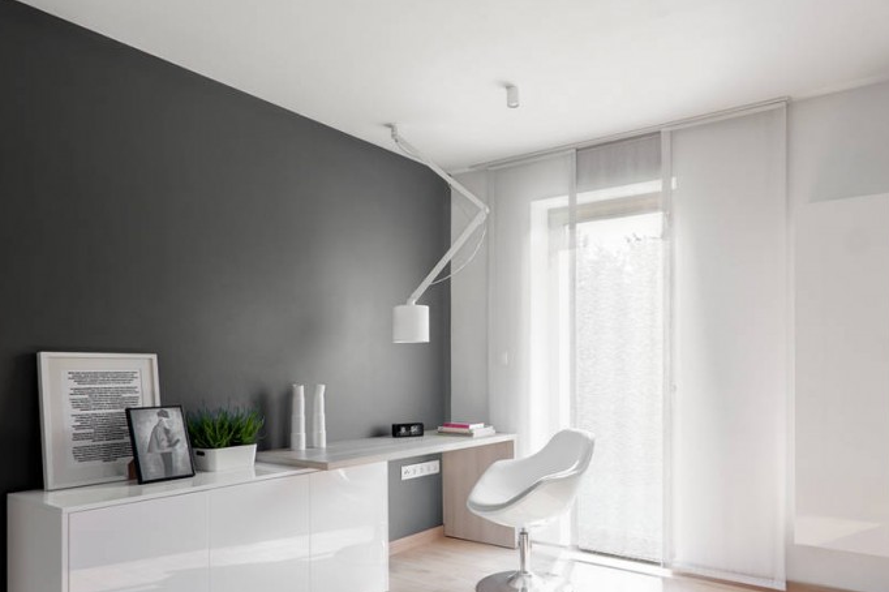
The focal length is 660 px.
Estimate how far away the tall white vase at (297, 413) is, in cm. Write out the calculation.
Endpoints: (298, 384), (298, 452)
Real span ≈ 35.2 cm
Span in the image = 452 - 384 = 68 px
Distance = focal length × real span / span in the image = 660 × 35.2 / 68 = 341.6 cm
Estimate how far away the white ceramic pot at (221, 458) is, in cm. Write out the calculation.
Endpoints: (194, 461), (256, 457)
Real span ≈ 27.1 cm
Span in the image = √((256 - 194)² + (461 - 457)²) = 62 px
Distance = focal length × real span / span in the image = 660 × 27.1 / 62 = 288.5 cm
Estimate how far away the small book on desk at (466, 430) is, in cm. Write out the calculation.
Endpoints: (437, 429), (495, 431)
Real span ≈ 36.4 cm
Span in the image = √((495 - 437)² + (431 - 429)²) = 58 px
Distance = focal length × real span / span in the image = 660 × 36.4 / 58 = 414.2 cm
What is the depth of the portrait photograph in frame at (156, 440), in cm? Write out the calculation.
Endpoints: (155, 405), (165, 481)
Real span ≈ 31.1 cm
Span in the image = √((165 - 155)² + (481 - 405)²) = 77 px
Distance = focal length × real span / span in the image = 660 × 31.1 / 77 = 266.6 cm
